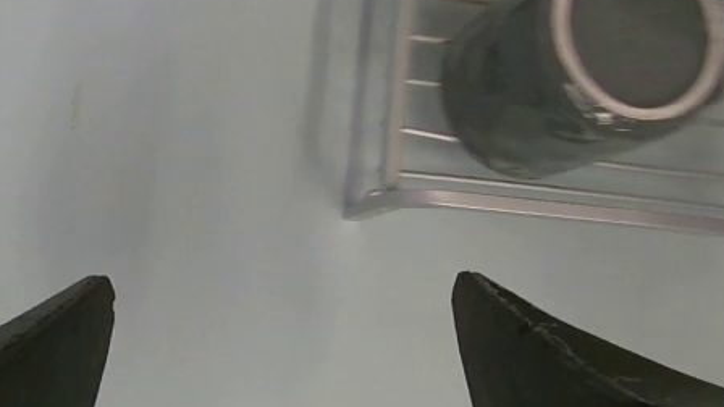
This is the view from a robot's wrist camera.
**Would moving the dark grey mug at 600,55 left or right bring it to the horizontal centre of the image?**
left

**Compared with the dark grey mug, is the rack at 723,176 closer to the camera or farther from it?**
farther

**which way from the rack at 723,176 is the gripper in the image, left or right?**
left

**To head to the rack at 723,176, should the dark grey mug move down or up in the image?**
down

